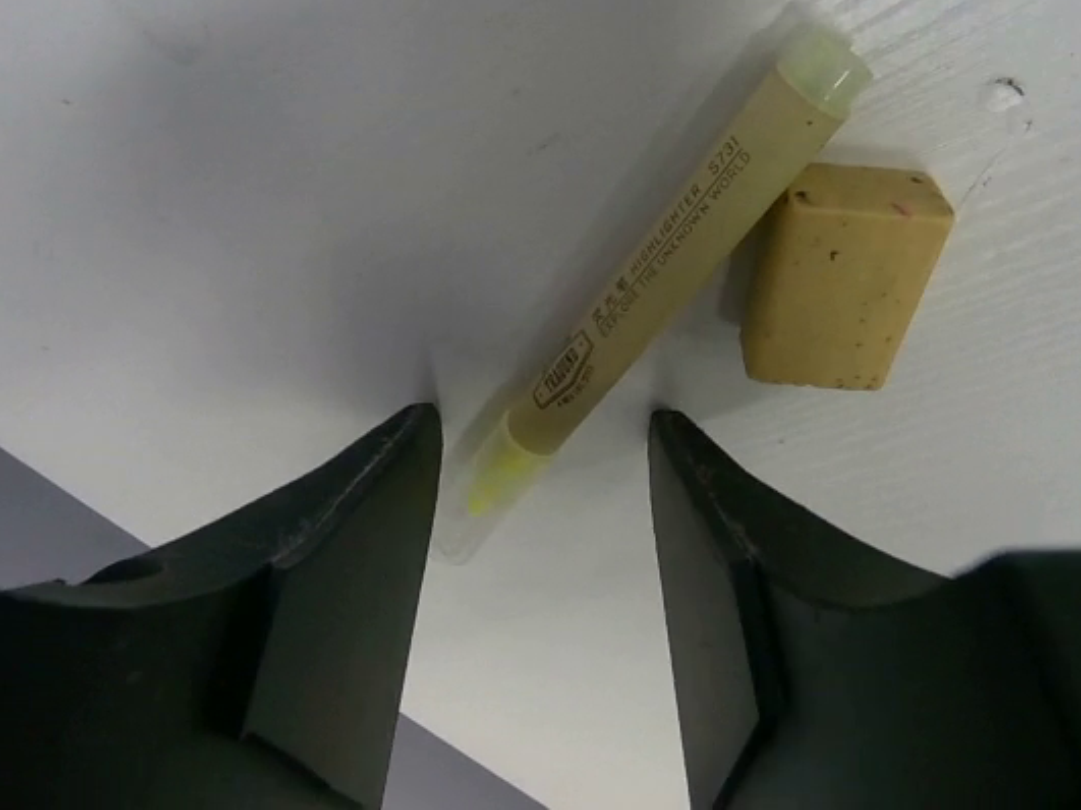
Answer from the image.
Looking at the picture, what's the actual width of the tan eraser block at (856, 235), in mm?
24 mm

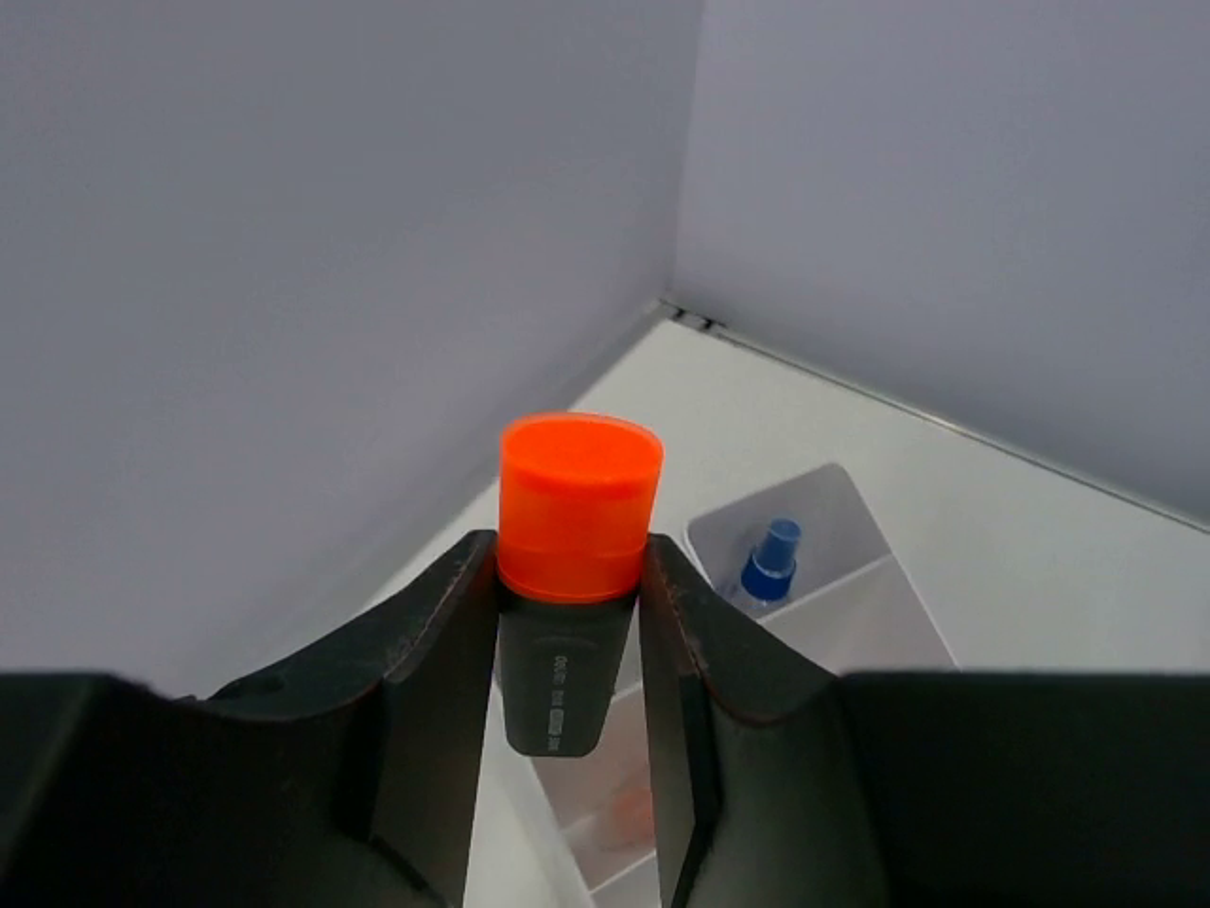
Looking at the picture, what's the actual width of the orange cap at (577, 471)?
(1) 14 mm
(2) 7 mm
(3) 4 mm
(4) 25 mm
4

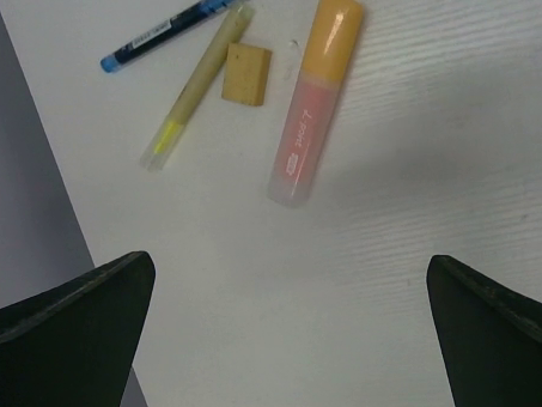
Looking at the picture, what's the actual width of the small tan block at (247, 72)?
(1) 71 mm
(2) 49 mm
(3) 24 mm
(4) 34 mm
3

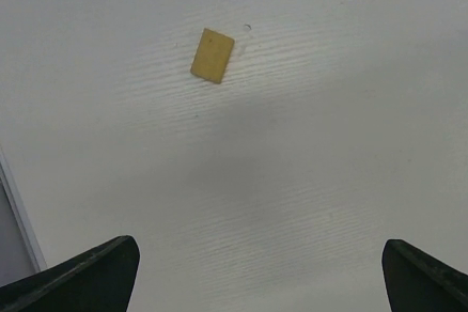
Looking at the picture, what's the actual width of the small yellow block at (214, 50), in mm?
23 mm

